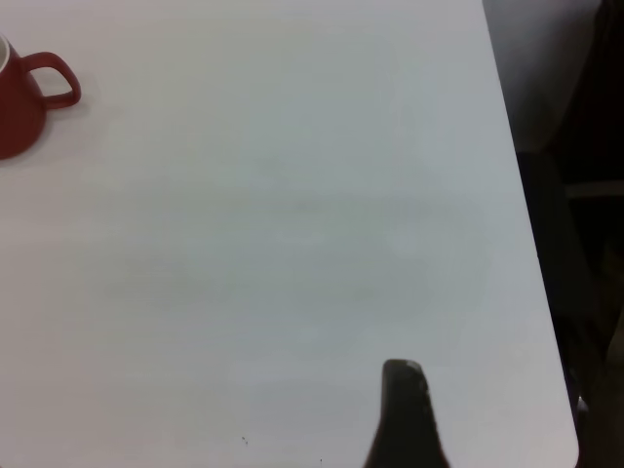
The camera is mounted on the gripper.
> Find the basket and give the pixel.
I can't spot any basket.
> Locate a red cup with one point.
column 19, row 97
